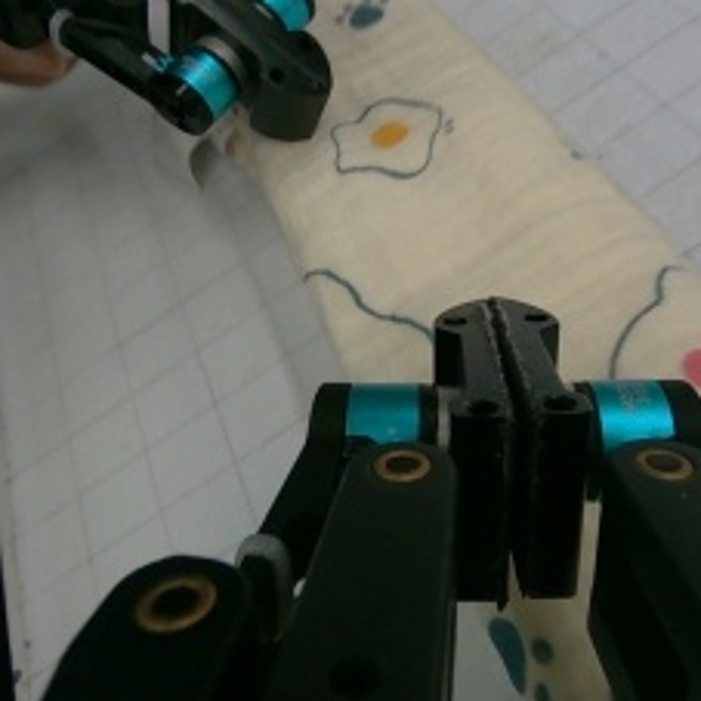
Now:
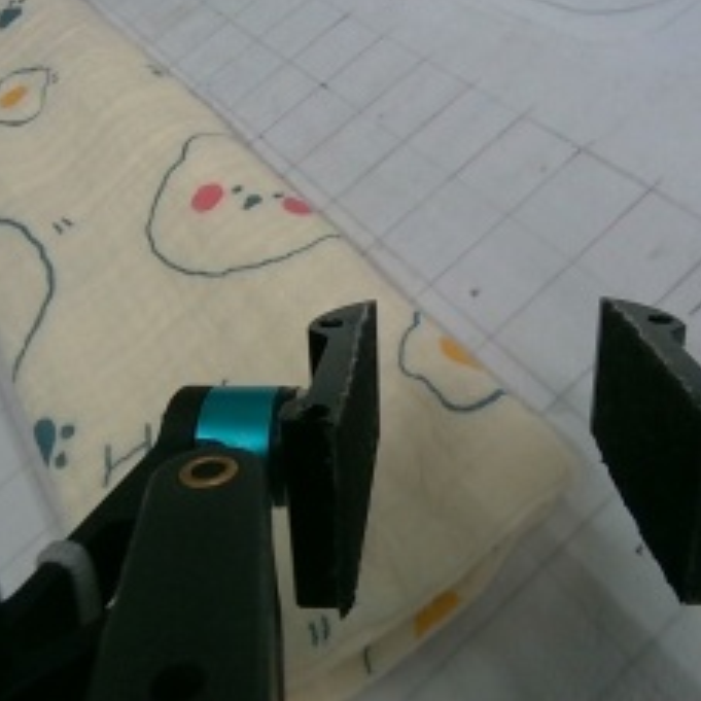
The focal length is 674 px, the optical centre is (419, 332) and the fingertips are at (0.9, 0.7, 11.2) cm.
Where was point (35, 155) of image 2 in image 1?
[428, 230]
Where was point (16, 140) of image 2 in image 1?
[402, 200]
